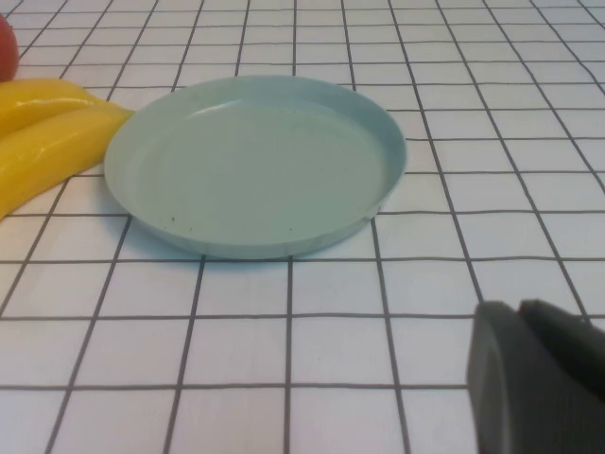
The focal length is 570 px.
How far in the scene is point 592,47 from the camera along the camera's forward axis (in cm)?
52.9

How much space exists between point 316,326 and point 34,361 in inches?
5.41

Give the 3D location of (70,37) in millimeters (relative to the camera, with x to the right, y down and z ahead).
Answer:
(-223, -195, 560)

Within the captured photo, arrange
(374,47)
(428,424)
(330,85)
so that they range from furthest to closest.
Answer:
(374,47)
(330,85)
(428,424)

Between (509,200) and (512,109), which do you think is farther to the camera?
(512,109)

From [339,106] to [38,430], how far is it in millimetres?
298

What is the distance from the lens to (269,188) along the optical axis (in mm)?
373

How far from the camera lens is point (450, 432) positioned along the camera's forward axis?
24.7cm

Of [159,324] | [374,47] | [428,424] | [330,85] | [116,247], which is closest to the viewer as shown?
[428,424]

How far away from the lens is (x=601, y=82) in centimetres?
48.0

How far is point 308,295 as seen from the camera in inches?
12.08

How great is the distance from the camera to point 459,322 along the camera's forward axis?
11.49 inches

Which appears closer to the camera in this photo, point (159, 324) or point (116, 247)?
point (159, 324)

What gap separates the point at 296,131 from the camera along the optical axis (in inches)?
16.68

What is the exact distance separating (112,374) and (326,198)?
16.6cm

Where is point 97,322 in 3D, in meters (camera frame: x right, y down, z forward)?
(-0.104, 0.043, 0.297)

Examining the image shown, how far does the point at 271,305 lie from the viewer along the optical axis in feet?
0.99

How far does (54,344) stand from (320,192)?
0.18 meters

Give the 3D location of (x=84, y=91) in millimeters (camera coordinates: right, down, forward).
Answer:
(-155, -106, 414)

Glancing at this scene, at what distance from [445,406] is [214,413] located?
103 millimetres

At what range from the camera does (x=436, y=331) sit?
28.7 centimetres

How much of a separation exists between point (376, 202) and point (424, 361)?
0.12m
